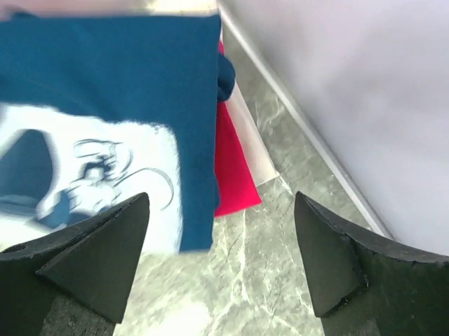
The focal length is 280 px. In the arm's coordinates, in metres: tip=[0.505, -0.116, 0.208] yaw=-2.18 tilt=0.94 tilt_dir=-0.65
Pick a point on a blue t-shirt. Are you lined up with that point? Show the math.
Blue t-shirt: pixel (108, 98)
Spot straight below the gripper: (219, 194)
Offset right in the image ≈ -0.087 m
Offset up in the image ≈ 0.076 m
Image right, in the arm's axes = (cos(yaw), sin(yaw)) = (cos(-2.18), sin(-2.18)) = (-0.572, -0.820)
Image up, in the arm's axes = (-sin(yaw), cos(yaw)) = (0.820, -0.572)
Move = offset right × image right + offset up × image up = -0.087 × (-0.572, -0.820) + 0.076 × (0.820, -0.572) = (0.112, 0.028) m
Goal = tip + move = (0.505, -0.116) + (0.112, 0.028) = (0.617, -0.088) m
Length of the move = √(0.112² + 0.028²) = 0.115 m
Lined up (within 0.02 m)? 0.115 ≥ 0.02, so no
